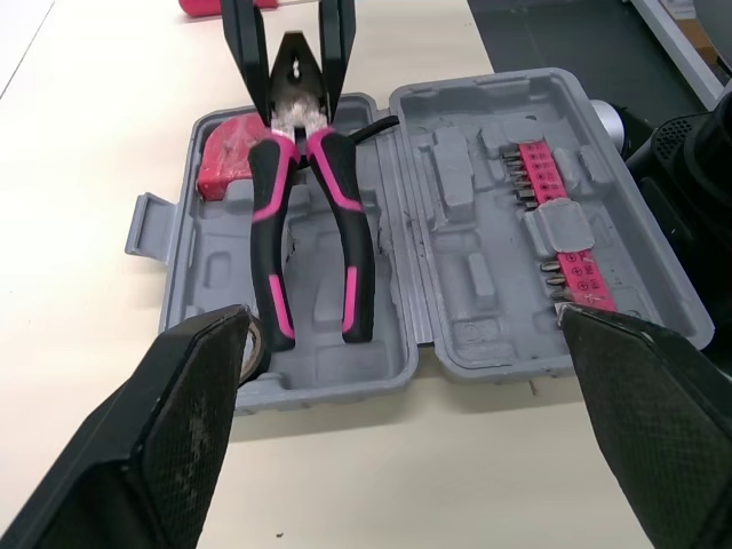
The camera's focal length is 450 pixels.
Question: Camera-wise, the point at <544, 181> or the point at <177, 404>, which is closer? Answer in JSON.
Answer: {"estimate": "point at <177, 404>"}

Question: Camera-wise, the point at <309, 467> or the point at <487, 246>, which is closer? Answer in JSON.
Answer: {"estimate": "point at <309, 467>"}

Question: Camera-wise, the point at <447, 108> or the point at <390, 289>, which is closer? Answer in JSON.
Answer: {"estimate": "point at <390, 289>"}

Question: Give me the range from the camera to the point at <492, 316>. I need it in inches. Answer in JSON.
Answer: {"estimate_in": 8.4}

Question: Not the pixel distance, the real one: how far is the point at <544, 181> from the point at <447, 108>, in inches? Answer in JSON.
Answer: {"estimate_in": 3.5}

